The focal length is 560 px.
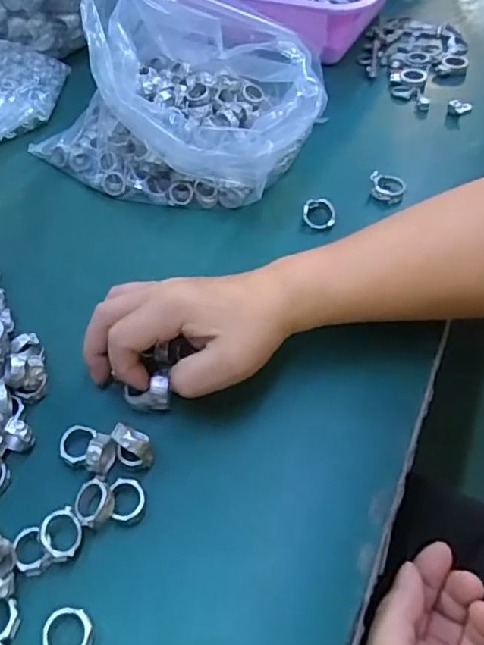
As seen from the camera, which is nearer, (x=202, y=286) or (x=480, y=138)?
(x=202, y=286)

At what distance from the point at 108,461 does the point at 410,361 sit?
193 millimetres

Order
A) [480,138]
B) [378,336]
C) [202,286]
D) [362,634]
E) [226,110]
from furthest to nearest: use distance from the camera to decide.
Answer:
1. [480,138]
2. [226,110]
3. [378,336]
4. [202,286]
5. [362,634]

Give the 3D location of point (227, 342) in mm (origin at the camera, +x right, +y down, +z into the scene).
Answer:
(-10, 9, 328)

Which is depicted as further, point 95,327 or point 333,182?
point 333,182

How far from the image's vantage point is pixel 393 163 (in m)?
0.512

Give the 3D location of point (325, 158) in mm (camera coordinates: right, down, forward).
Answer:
(74, -154, 514)

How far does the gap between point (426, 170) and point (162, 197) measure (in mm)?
232

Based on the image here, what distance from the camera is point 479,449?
1.138m

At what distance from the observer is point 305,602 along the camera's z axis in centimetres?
30.2

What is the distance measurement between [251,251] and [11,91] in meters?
0.318

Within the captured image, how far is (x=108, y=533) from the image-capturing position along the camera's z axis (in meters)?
0.313

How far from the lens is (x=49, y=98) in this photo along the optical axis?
53.3 centimetres

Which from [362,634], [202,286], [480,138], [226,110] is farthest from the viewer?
[480,138]

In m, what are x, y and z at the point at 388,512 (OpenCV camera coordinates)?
(0.073, 0.095, 0.331)

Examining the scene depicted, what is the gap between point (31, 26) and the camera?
0.549 m

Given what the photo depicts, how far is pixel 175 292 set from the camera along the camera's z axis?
0.333m

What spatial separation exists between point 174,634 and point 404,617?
0.373 feet

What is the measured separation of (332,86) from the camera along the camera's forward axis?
1.890ft

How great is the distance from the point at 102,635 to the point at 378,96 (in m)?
0.513

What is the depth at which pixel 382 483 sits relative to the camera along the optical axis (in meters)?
0.338

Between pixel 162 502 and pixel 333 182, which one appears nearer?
pixel 162 502

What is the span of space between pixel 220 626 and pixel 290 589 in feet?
0.123
